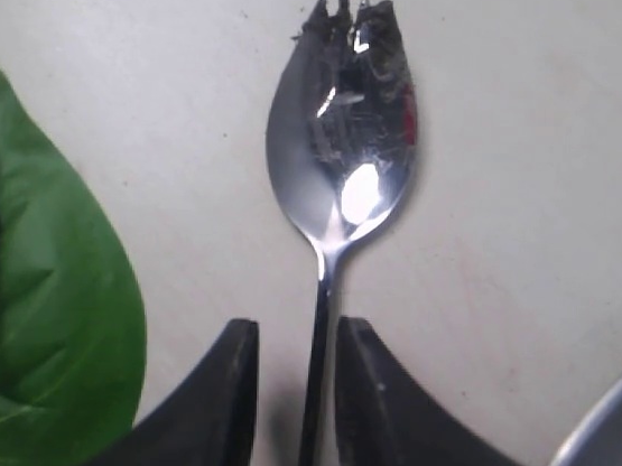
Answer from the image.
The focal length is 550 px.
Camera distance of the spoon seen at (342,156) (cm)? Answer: 14.5
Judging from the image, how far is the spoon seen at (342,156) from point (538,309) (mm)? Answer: 64
